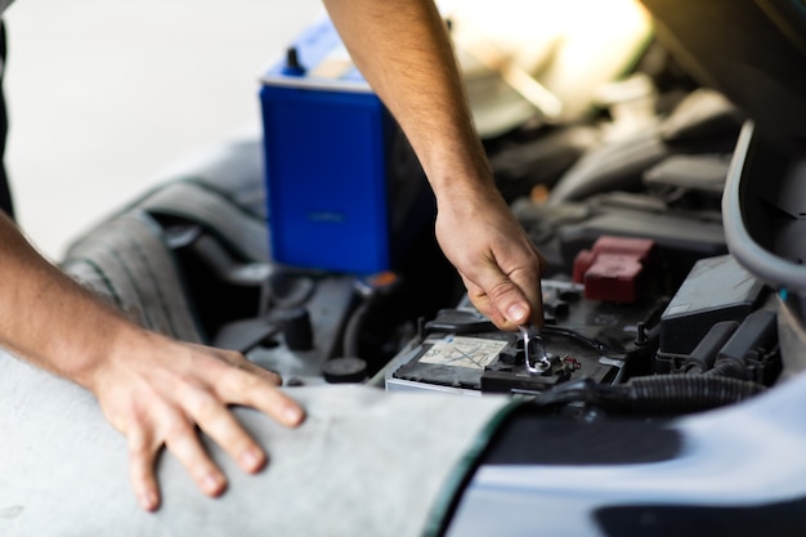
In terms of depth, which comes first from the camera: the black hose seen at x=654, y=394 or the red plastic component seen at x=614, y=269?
black hose
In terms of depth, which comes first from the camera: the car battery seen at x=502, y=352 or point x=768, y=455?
point x=768, y=455
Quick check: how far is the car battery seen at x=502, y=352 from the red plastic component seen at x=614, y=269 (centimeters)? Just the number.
20.8
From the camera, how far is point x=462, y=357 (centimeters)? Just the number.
146.2
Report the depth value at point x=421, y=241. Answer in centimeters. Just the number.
208.5
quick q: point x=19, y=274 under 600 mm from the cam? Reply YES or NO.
NO.
